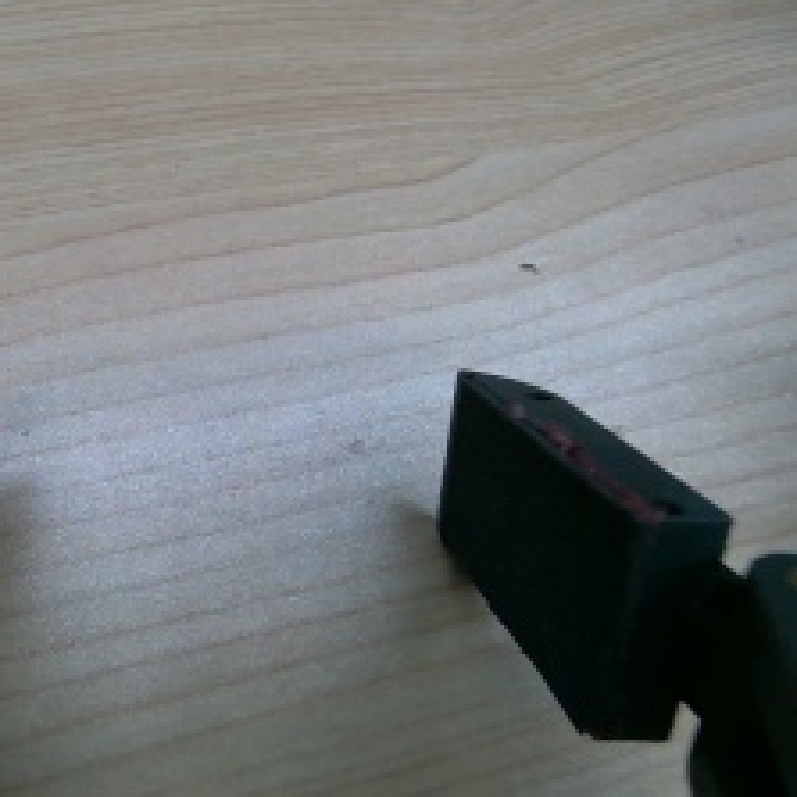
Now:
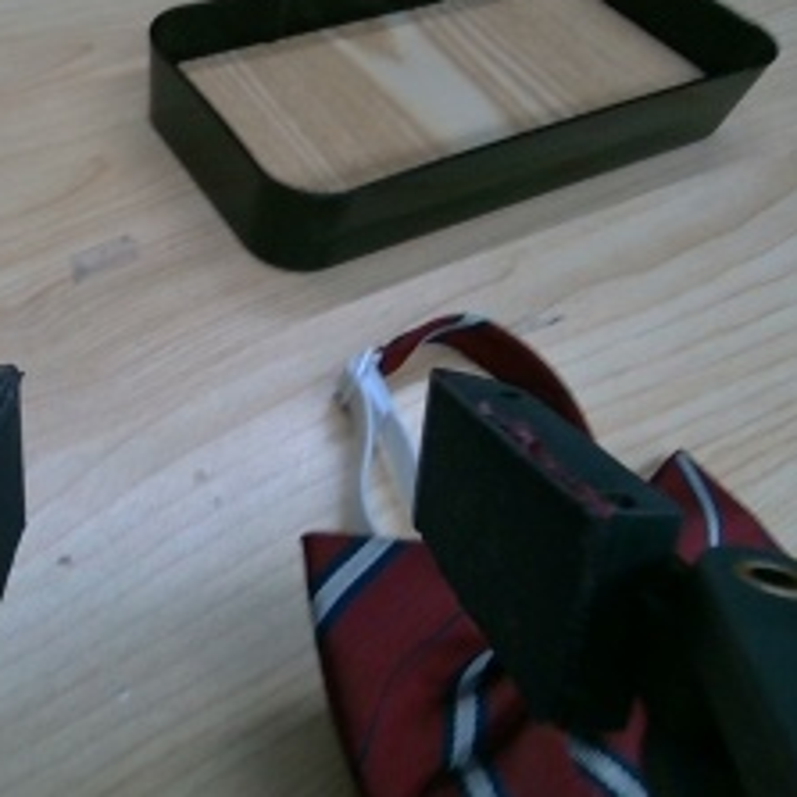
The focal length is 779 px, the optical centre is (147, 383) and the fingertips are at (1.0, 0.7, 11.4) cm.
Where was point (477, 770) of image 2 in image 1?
out of view
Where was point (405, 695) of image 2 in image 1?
out of view
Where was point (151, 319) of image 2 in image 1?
[633, 30]
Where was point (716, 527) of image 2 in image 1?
out of view
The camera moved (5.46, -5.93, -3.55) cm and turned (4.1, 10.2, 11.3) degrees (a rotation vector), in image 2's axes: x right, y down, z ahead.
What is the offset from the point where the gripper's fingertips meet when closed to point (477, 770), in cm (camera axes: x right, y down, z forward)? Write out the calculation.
Match in image 1: out of view, so can't triangulate
Estimated depth ≈ 13.0 cm
Right of the camera = (x − centre x) × depth ÷ focal length = (477 − 147) × 13.0 ÷ 779 = 5.5 cm
Down from the camera = (y − centre y) × depth ÷ focal length = (770 − 383) × 13.0 ÷ 779 = 6.5 cm
From the fingertips = (right, down, depth) − fingertips = (5.5, 6.5, 13.0) − (1.0, 0.7, 11.4) = (4.5, 5.8, 1.6) cm
Between the fingers? no
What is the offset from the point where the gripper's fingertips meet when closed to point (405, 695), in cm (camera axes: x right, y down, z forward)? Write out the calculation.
Match in image 1: out of view, so can't triangulate
Estimated depth ≈ 12.2 cm
Right of the camera = (x − centre x) × depth ÷ focal length = (405 − 147) × 12.2 ÷ 779 = 4.0 cm
Down from the camera = (y − centre y) × depth ÷ focal length = (695 − 383) × 12.2 ÷ 779 = 4.9 cm
From the fingertips = (right, down, depth) − fingertips = (4.0, 4.9, 12.2) − (1.0, 0.7, 11.4) = (3.0, 4.2, 0.8) cm
Between the fingers? no
